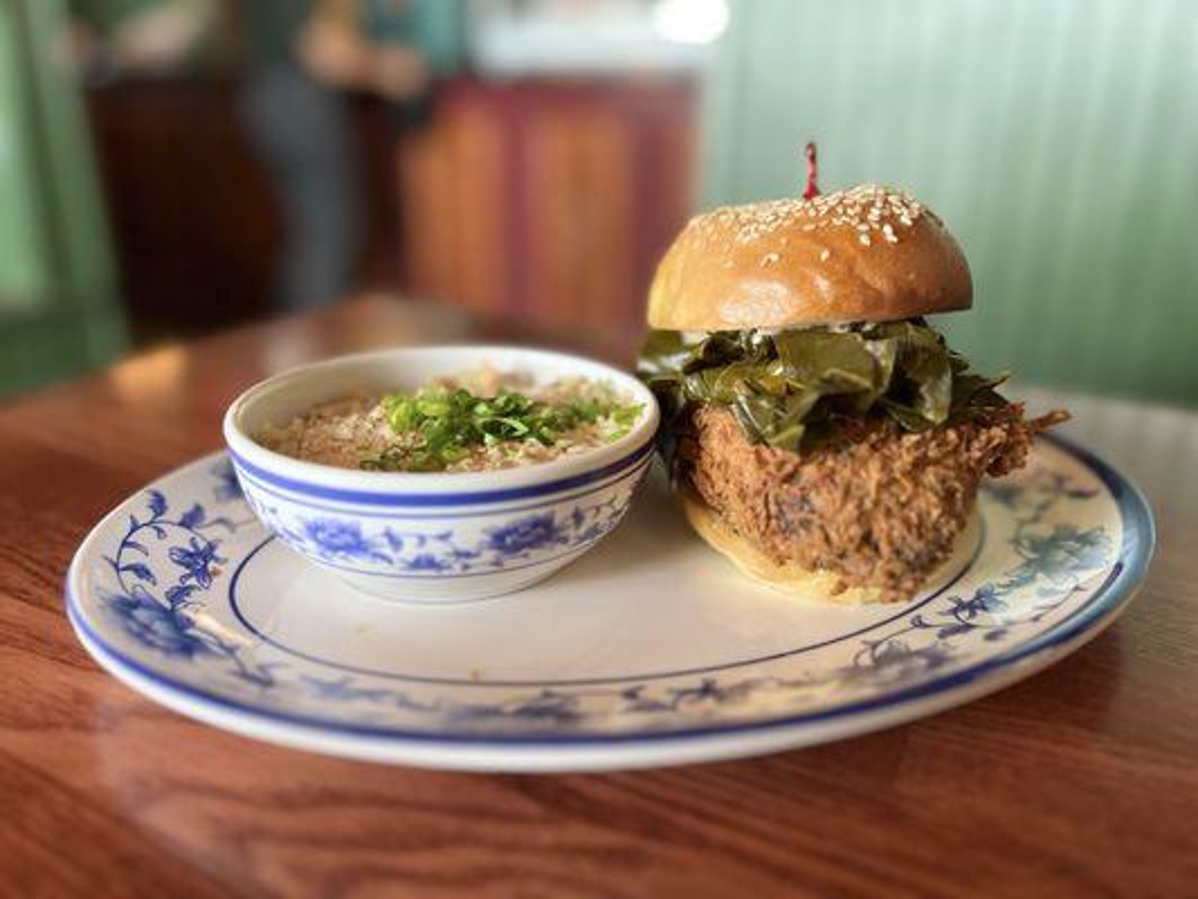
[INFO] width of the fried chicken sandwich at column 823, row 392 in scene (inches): 4.7
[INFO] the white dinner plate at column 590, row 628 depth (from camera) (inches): 15.9
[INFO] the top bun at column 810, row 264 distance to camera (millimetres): 432
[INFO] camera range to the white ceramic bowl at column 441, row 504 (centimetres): 38.7
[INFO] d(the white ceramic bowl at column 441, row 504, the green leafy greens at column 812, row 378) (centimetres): 11.3
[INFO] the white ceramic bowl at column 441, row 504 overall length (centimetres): 10.4
